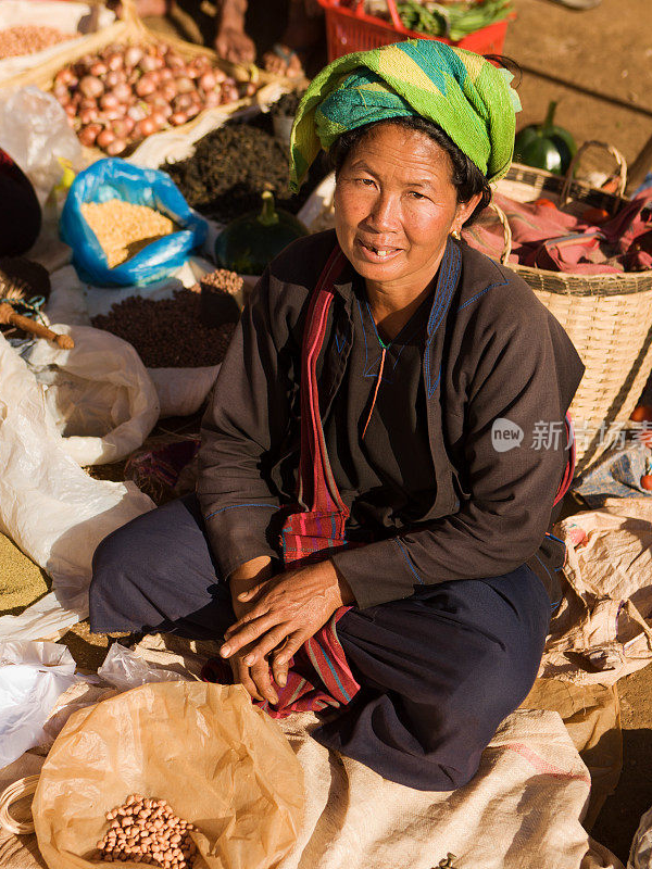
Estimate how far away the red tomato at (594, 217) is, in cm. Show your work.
Edges: (582, 215), (609, 217)
Physical span: about 9.1 cm
Apparent span = sqrt((609 - 582)^2 + (217 - 215)^2) = 27 px
Focal length: about 870 px
Distance from the camera = focal length * physical span / apparent span = 870 * 9.1 / 27 = 293.2 cm
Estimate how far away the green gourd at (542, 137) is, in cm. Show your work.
Edges: (554, 100), (554, 174)
Physical span: about 33.1 cm
Apparent span = 174 - 100 = 74 px
Distance from the camera = focal length * physical span / apparent span = 870 * 33.1 / 74 = 389.1 cm
